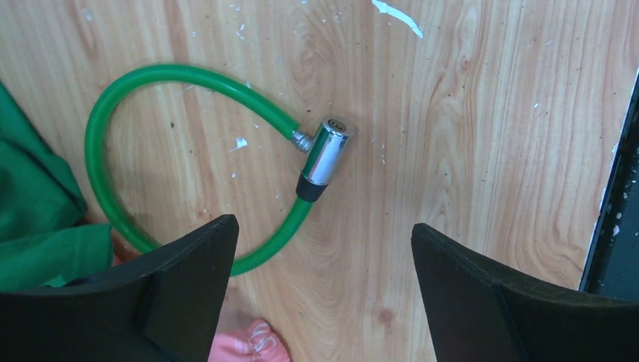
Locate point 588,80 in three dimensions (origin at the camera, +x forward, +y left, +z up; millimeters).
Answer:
(155, -127, 50)

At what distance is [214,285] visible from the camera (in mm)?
119

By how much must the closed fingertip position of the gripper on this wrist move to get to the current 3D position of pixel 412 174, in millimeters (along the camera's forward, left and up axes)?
(54, -55, 25)

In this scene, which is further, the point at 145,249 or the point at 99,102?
the point at 145,249

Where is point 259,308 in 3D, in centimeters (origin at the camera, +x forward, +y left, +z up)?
(30.3, 6.1, -11.6)

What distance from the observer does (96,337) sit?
59mm

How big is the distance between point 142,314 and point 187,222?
0.784 ft

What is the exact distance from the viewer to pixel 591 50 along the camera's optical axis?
151mm

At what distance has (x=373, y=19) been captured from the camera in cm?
18.0

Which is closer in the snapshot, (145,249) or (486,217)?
(486,217)

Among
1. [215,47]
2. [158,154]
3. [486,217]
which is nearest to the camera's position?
[486,217]

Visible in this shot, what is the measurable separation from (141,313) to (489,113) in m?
0.18

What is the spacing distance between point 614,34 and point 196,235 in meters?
0.20

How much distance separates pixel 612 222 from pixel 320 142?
0.542 ft

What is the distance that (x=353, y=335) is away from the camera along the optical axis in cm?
27.3

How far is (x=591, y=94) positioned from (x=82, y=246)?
33.5cm

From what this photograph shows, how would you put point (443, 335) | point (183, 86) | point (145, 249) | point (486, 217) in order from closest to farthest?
1. point (443, 335)
2. point (486, 217)
3. point (183, 86)
4. point (145, 249)

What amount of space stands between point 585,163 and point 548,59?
5.7 cm

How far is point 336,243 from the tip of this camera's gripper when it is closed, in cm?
9.9

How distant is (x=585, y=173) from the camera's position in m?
0.17

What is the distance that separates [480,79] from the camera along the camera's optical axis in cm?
17.2

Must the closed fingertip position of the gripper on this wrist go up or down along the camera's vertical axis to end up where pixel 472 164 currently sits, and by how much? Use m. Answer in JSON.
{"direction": "up", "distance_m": 0.030}

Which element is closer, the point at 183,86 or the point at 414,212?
the point at 414,212

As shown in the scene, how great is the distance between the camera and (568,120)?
0.16 meters

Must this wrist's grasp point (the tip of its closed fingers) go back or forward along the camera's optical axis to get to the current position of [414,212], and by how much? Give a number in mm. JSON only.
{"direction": "forward", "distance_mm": 63}

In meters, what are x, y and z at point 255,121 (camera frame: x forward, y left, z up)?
(0.231, 0.049, 0.044)

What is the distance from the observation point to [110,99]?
0.851ft
